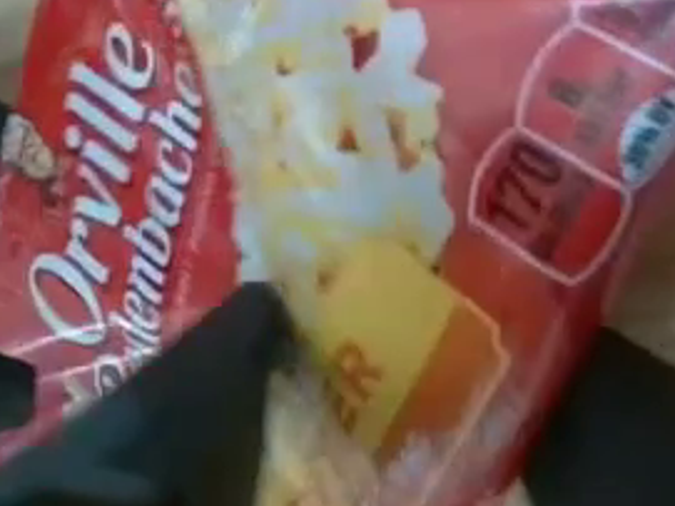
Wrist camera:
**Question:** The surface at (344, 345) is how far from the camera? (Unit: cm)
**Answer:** 9.7

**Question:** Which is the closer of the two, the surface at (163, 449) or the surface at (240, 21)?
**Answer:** surface at (163, 449)

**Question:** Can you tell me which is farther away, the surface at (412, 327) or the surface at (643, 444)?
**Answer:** surface at (412, 327)

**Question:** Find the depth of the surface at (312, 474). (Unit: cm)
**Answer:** 10.3

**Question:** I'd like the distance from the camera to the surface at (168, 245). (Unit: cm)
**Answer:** 11.7

